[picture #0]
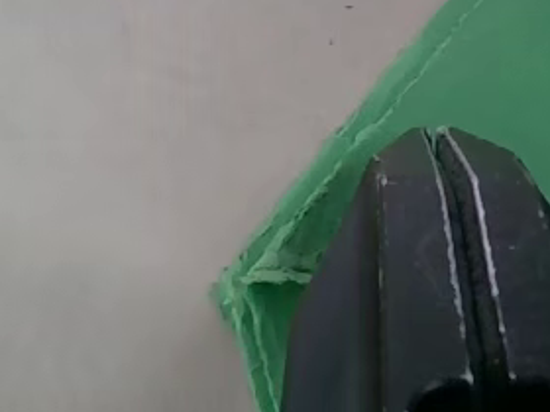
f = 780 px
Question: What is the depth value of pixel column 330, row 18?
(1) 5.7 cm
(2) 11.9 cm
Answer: (2)

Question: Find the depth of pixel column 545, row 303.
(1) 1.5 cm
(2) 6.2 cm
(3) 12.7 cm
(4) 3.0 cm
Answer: (2)

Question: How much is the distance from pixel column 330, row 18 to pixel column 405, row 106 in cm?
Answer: 2.1 cm

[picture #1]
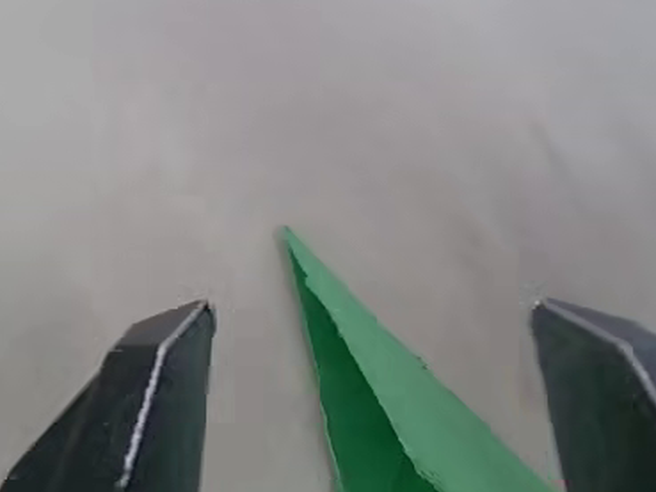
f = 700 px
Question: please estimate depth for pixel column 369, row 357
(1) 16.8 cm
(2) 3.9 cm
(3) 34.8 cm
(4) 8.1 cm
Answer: (1)

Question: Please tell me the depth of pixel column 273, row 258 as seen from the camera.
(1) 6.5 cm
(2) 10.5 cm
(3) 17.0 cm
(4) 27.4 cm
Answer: (3)

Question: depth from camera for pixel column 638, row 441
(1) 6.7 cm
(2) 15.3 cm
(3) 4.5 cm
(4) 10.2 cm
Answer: (1)

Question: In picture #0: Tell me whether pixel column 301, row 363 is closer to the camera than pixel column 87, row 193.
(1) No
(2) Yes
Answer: (2)

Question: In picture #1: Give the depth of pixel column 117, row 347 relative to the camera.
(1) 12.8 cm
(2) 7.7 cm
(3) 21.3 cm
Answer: (2)

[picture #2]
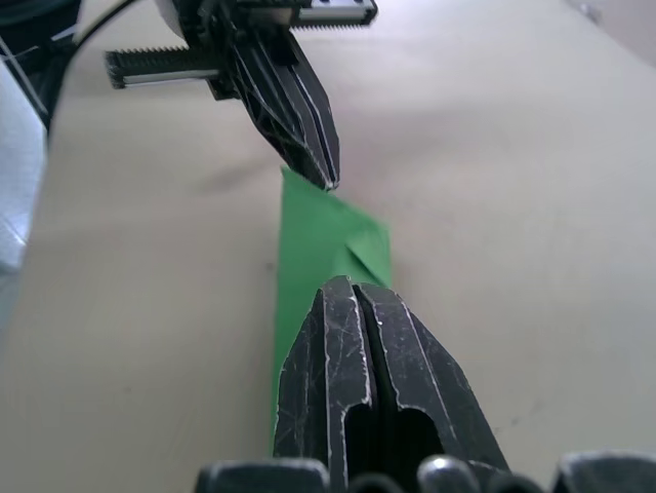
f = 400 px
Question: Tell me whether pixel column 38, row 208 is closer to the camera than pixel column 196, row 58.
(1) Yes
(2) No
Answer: (2)

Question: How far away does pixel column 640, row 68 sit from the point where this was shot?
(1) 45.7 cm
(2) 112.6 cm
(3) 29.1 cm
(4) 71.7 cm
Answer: (3)

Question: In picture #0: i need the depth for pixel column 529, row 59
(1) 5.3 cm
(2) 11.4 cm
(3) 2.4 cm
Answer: (2)

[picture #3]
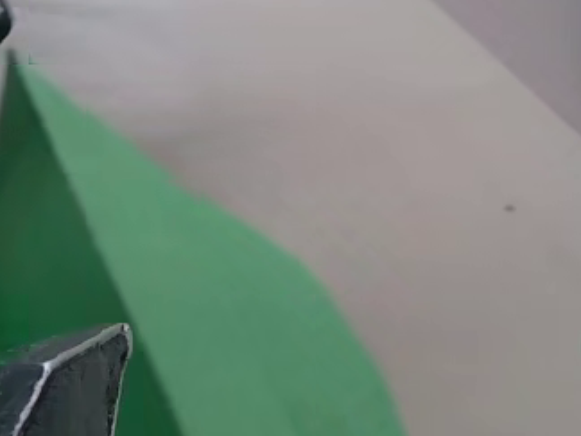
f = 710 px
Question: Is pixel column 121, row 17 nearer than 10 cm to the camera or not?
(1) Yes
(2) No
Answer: (2)

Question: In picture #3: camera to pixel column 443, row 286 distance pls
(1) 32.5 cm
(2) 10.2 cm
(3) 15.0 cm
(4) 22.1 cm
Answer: (4)

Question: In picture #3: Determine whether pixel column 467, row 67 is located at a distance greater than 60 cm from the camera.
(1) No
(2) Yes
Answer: (1)

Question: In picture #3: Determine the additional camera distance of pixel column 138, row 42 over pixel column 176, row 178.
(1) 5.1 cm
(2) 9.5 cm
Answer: (1)

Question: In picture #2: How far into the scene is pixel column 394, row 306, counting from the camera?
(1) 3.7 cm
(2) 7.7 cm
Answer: (2)

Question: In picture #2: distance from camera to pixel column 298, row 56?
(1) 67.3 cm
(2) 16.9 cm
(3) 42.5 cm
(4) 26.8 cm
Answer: (2)

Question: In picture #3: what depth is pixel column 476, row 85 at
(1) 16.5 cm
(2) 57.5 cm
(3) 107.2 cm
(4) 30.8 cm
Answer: (4)

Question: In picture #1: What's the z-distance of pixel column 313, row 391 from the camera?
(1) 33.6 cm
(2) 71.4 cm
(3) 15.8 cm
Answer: (3)

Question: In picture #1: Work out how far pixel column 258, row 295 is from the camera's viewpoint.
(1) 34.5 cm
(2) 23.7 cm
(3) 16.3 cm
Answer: (3)

